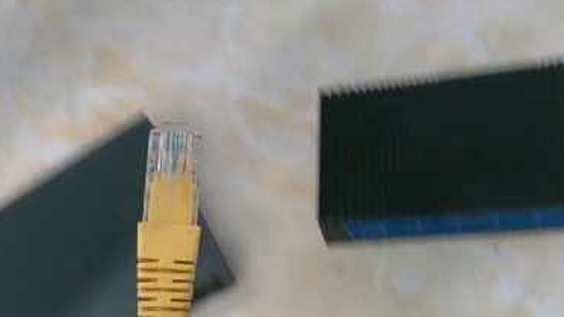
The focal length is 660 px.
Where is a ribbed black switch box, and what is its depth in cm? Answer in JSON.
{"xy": [517, 132], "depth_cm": 25.5}
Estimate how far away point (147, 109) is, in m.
0.367
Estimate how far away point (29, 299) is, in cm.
31.6
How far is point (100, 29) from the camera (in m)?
0.407
